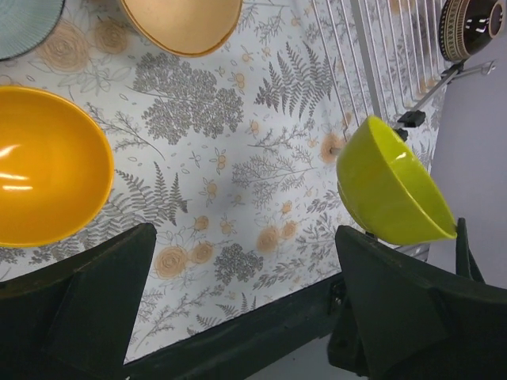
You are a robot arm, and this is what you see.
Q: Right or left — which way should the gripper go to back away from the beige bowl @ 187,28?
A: right
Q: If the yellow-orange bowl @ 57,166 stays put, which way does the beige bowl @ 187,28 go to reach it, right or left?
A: left
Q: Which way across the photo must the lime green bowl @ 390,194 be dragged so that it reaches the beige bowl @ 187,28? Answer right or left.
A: left
